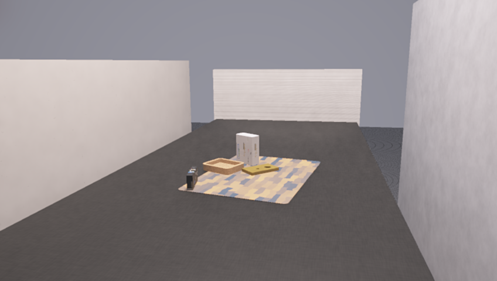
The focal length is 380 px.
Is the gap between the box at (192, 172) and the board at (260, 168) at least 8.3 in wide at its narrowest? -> No.
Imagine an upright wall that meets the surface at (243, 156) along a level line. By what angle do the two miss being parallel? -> 0°.
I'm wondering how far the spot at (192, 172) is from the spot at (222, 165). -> 6.7 in.
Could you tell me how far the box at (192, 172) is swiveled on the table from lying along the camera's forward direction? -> 1°.
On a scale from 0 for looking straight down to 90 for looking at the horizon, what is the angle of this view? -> 78°.
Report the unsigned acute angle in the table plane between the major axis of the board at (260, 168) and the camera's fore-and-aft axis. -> 57°.
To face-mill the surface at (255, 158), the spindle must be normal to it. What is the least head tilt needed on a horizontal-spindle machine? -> 0°.
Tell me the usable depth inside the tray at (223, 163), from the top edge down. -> 0.4 in.
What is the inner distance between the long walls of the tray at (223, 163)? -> 2.4 in.
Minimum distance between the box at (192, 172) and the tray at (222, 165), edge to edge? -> 2.9 in.
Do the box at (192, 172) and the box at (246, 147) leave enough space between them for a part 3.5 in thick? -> Yes.
